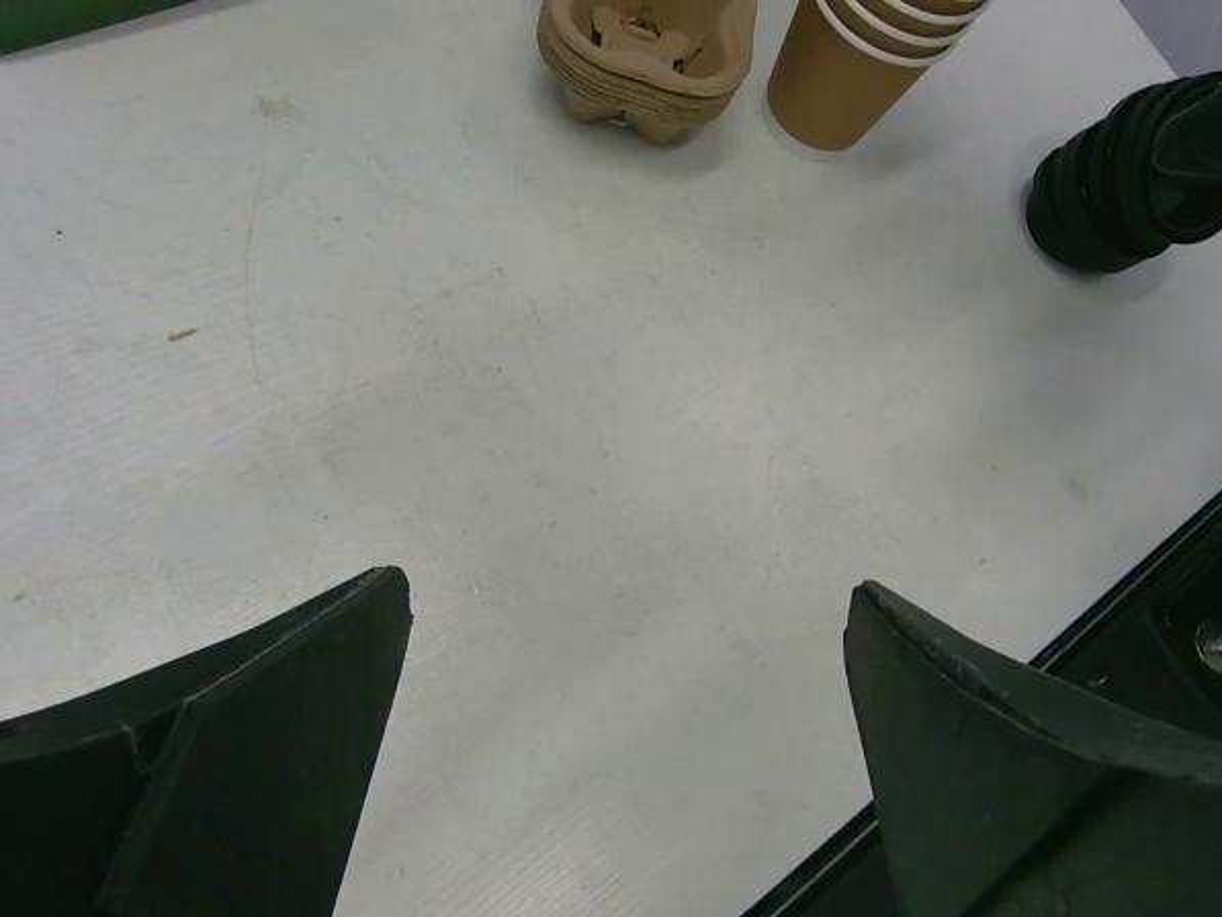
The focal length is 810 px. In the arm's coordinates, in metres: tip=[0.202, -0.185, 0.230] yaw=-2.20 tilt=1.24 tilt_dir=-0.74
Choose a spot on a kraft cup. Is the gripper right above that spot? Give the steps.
Kraft cup: pixel (834, 82)
Spot straight below the gripper: (496, 697)
Offset right in the image ≈ 0.151 m
Offset up in the image ≈ 0.324 m
Image right, in the arm's axes = (cos(yaw), sin(yaw)) = (cos(-2.20), sin(-2.20)) = (-0.589, -0.808)
Image up, in the arm's axes = (-sin(yaw), cos(yaw)) = (0.808, -0.589)
Move = offset right × image right + offset up × image up = 0.151 × (-0.589, -0.808) + 0.324 × (0.808, -0.589) = (0.173, -0.313) m
Goal = tip + move = (0.202, -0.185) + (0.173, -0.313) = (0.375, -0.498) m
Distance to move = √(0.173² + (-0.313)²) = 0.358 m
Lined up (within 0.02 m)? 0.358 ≥ 0.02, so no
